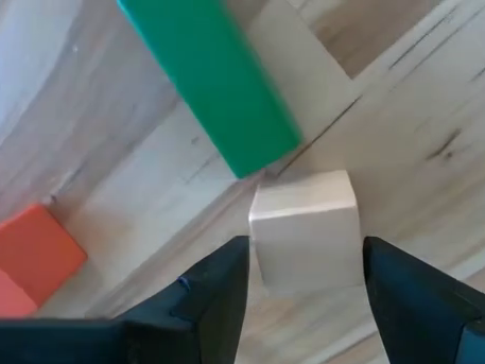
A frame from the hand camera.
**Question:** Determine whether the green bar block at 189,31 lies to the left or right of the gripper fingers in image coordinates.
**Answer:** left

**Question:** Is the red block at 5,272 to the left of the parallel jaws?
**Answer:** yes

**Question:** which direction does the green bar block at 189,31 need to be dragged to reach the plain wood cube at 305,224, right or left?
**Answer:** right

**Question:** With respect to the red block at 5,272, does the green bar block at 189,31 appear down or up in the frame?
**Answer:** up

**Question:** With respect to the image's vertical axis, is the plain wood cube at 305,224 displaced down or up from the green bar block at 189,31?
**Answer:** down

